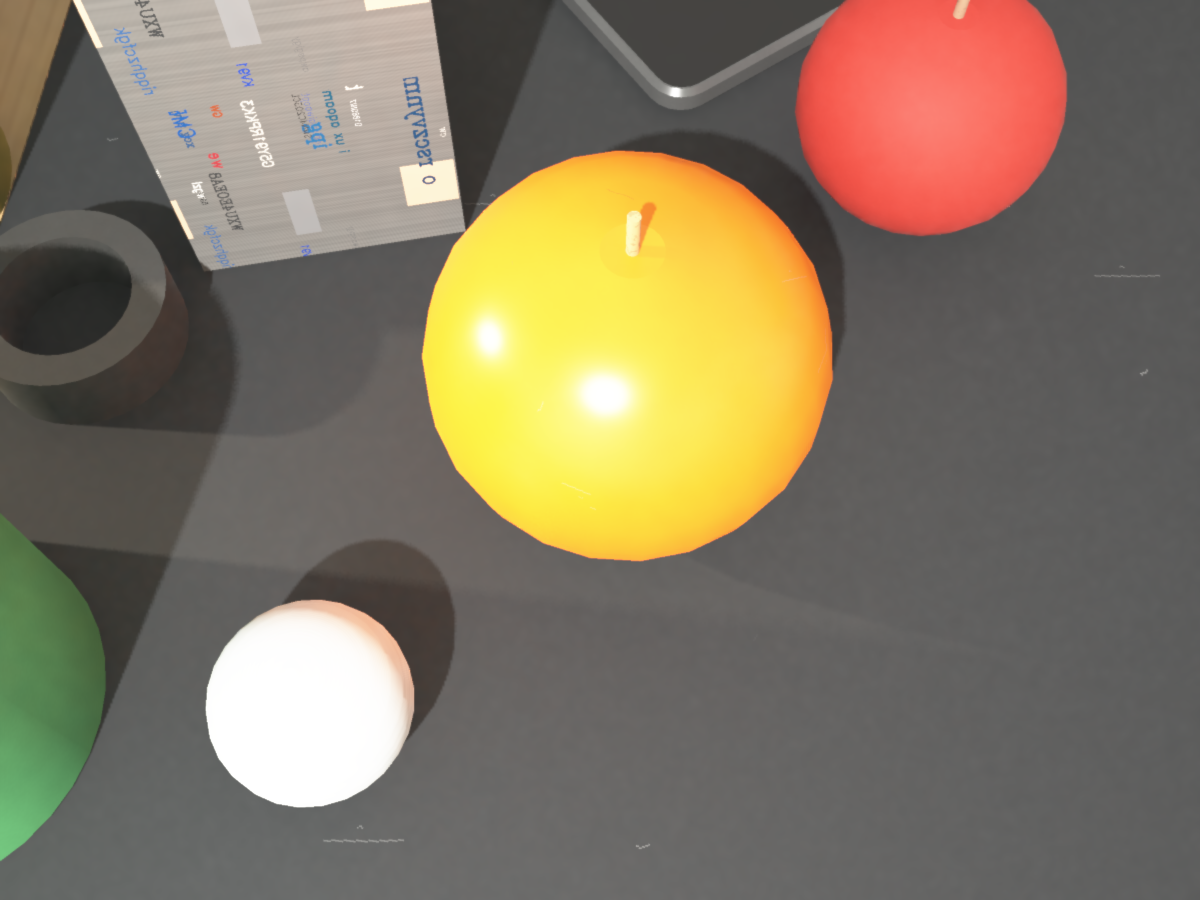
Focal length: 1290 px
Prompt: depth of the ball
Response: 0.24 m.

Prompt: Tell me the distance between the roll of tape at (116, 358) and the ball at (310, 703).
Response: 0.10 m.

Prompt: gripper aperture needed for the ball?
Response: 0.04 m.

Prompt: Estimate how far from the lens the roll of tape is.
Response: 0.29 m.

